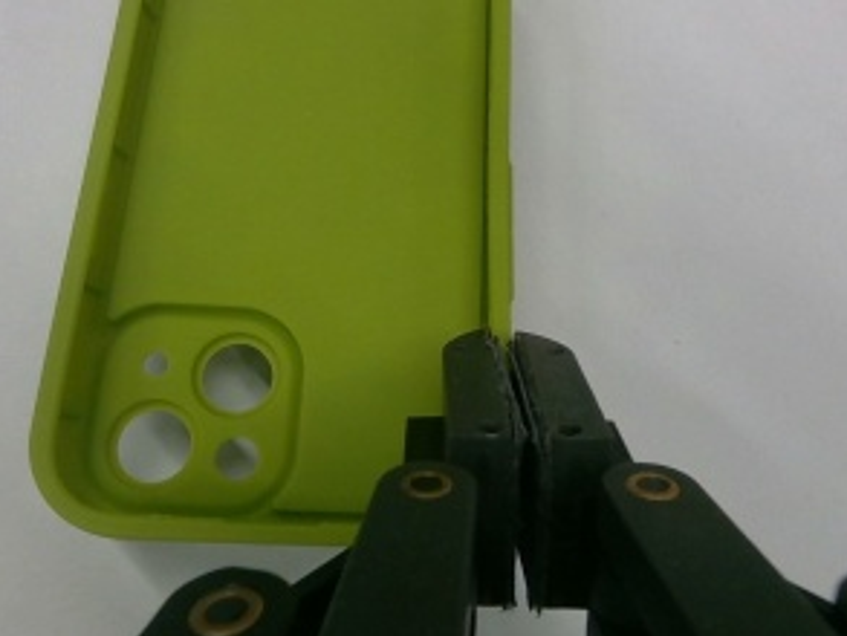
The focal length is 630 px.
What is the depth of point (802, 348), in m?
0.15
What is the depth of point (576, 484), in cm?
7.2
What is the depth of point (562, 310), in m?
0.14
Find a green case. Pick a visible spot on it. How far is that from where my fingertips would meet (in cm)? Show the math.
Where the fingertips would meet: at (499, 383), depth ≈ 11.2 cm
Green case: at (290, 247), depth ≈ 10.0 cm
Forward = object depth − fingertip depth = 10.0 − 11.2 = -1.2 cm
Right of the fingertips ≈ -3.4 cm
Down from the fingertips ≈ -2.2 cm
Distance = √(forward² + right² + down²) = √((-1.2)² + (-3.4)² + (-2.2)²) = 4.2 cm
